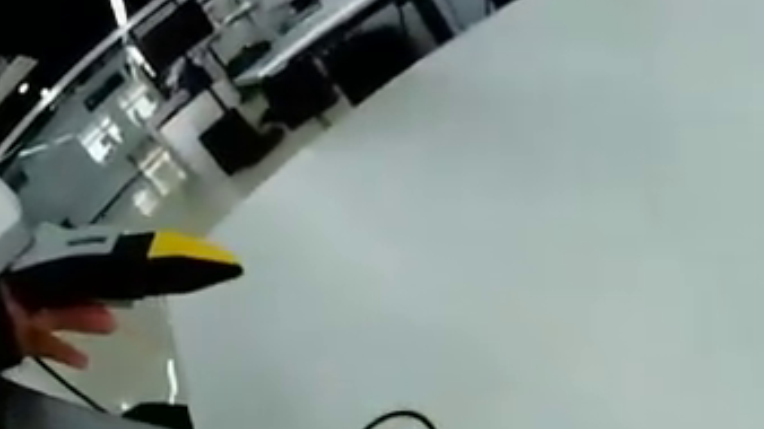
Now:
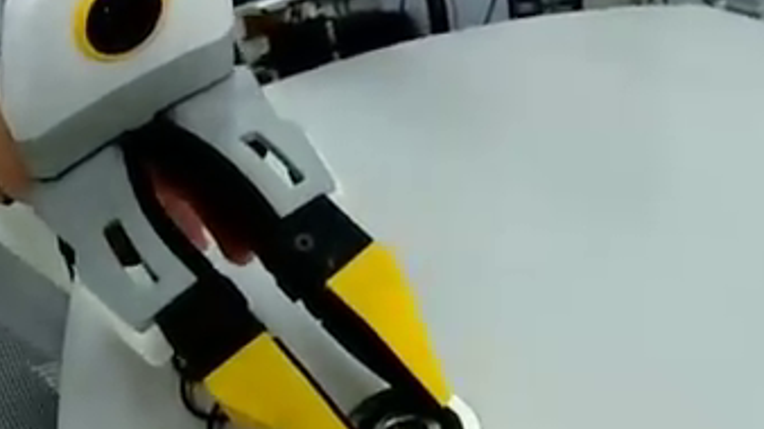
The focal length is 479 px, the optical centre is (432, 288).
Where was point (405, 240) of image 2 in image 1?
[546, 286]
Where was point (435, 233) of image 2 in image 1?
[573, 269]
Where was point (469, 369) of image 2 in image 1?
[676, 411]
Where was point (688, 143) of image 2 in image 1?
[756, 84]
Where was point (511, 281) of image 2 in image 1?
[675, 300]
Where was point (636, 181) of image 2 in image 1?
[734, 145]
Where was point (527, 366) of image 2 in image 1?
[729, 389]
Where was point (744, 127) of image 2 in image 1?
out of view
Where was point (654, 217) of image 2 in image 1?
out of view
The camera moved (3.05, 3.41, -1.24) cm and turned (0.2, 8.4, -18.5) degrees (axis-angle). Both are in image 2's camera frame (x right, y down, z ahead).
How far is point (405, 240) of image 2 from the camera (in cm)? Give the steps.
Same point in image 1: (546, 286)
Lens distortion: small
Corrected for the turn = (546, 286) rotated by (-0.2, -8.4, 18.5) degrees = (470, 312)
Disparity in y = 312 − 240 = 72 px
Pixels from centre = 312 − 288 = 24 px
Depth = (focal length × move down − pixels from centre × move ahead) ÷ disparity = (479 × 3.41 − 24 × (-1.24)) ÷ 72 = (1633.39 − (-29.76)) ÷ 72 = 1663.15 ÷ 72 = 23.1 cm
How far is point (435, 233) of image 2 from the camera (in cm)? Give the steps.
Same point in image 1: (573, 269)
Lens distortion: small
Corrected for the turn = (573, 269) rotated by (-0.2, -8.4, 18.5) degrees = (499, 304)
Disparity in y = 304 − 233 = 71 px
Pixels from centre = 304 − 288 = 16 px
Depth = (focal length × move down − pixels from centre × move ahead) ÷ disparity = (479 × 3.41 − 16 × (-1.24)) ÷ 71 = (1633.39 − (-19.84)) ÷ 71 = 1653.23 ÷ 71 = 23.3 cm
